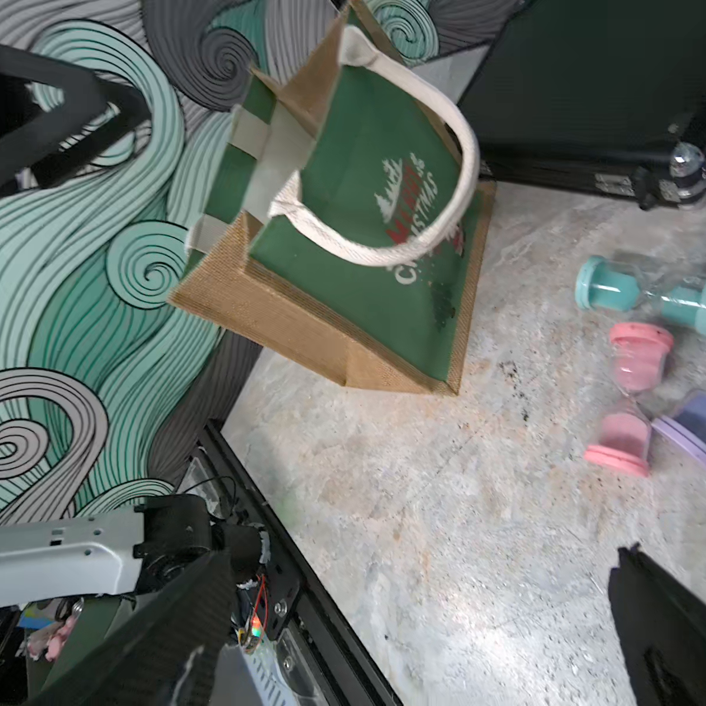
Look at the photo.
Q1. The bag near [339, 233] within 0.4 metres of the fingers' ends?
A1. yes

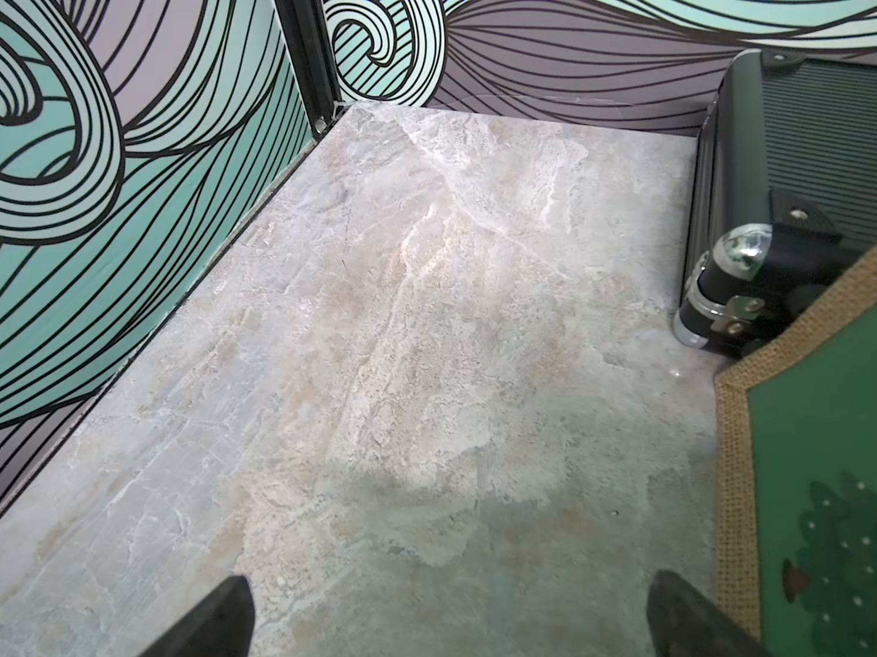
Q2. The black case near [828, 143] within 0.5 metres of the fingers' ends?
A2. yes

